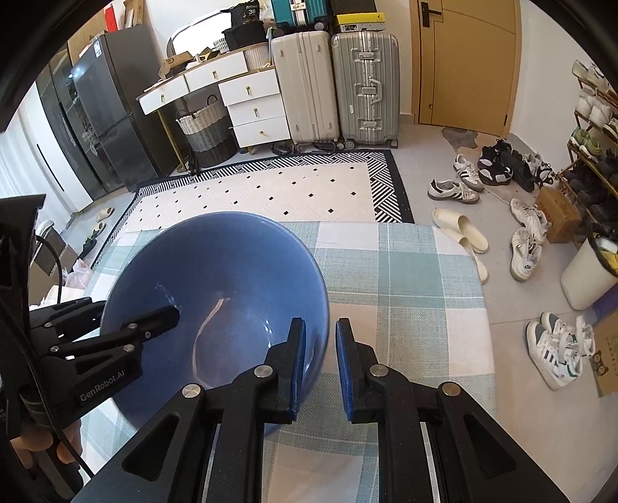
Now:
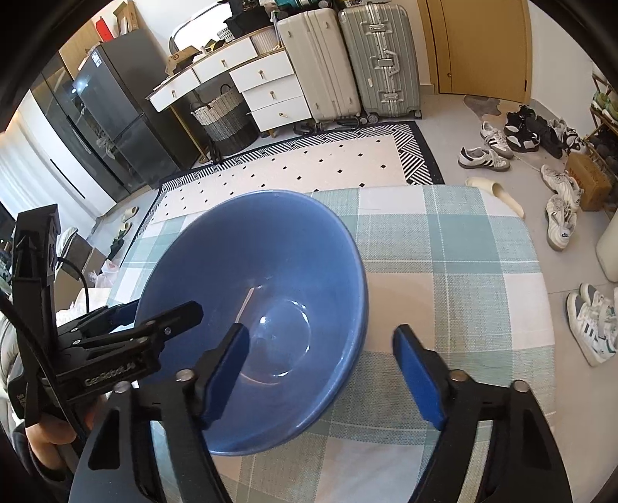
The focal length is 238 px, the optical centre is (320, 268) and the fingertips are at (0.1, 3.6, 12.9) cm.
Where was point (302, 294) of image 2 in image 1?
[265, 310]
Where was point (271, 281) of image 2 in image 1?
[237, 295]
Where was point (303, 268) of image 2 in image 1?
[267, 286]
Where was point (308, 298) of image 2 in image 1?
[271, 314]
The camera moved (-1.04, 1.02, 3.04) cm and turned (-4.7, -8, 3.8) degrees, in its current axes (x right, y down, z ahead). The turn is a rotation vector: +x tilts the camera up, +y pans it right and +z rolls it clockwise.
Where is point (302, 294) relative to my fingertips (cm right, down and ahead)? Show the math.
Same point in image 1: (265, 310)
Lens distortion: small
With the camera's turn undone = (265, 310) rotated by (4.7, 8, -3.8) degrees = (302, 292)
Shift in y = 292 - 294 = -2 px, too small to triangulate
Estimated depth ≈ 20.3 cm
Right of the camera = (x - centre x) × depth / focal length = (302 - 320) × 20.3 / 238 = -1.5 cm
Down from the camera = (y - centre y) × depth / focal length = (294 - 268) × 20.3 / 238 = 2.2 cm
From the fingertips = (right, down, depth) - fingertips = (-1.5, 2.2, 20.3) - (0.1, 3.6, 12.9) = (-1.6, -1.4, 7.4) cm
Would the fingertips close on that exact spot? no
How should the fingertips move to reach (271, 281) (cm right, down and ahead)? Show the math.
Same point in image 1: (237, 295)
Lens distortion: small
With the camera's turn undone = (237, 295) rotated by (4.7, 8, -3.8) degrees = (274, 279)
Shift in x = 274 - 271 = 3 px, too small to triangulate
Estimated depth ≈ 21.3 cm
Right of the camera = (x - centre x) × depth / focal length = (271 - 320) × 21.3 / 238 = -4.4 cm
Down from the camera = (y - centre y) × depth / focal length = (281 - 268) × 21.3 / 238 = 1.2 cm
From the fingertips = (right, down, depth) - fingertips = (-4.4, 1.2, 21.3) - (0.1, 3.6, 12.9) = (-4.5, -2.4, 8.4) cm
Would the fingertips close on that exact spot? no
